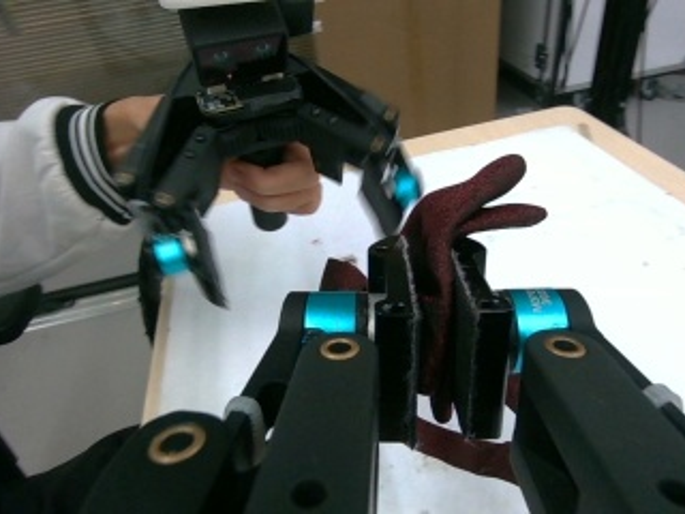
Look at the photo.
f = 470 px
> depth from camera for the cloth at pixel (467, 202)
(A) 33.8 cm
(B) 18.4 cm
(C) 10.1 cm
(C) 10.1 cm
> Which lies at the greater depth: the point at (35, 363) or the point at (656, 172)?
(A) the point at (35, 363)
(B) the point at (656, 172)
(A) the point at (35, 363)
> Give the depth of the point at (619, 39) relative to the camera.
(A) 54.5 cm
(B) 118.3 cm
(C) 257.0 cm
(B) 118.3 cm
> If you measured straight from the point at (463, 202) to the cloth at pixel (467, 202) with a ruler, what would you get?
0.1 cm
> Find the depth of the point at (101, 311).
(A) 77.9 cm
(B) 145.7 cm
(B) 145.7 cm
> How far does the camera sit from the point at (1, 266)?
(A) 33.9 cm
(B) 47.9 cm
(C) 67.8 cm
(A) 33.9 cm
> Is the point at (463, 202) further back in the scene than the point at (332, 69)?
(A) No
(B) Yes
(A) No
